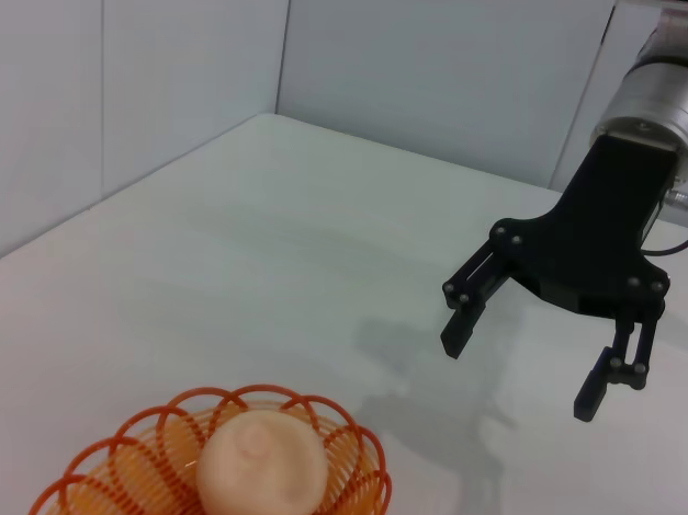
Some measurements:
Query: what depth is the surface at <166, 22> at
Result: 61.1 centimeters
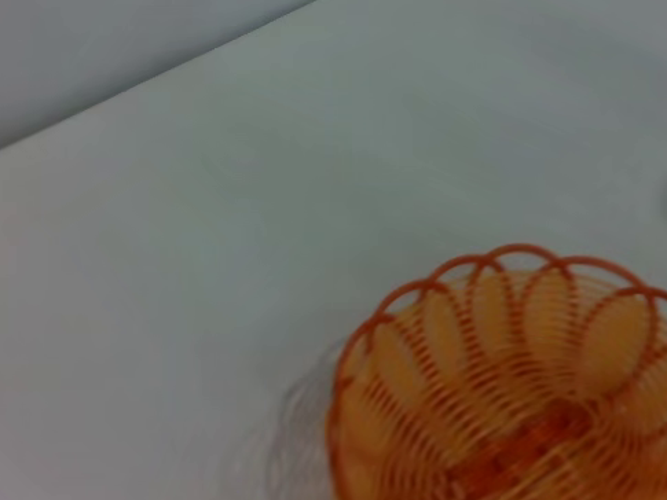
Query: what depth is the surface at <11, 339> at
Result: 32.9 centimeters
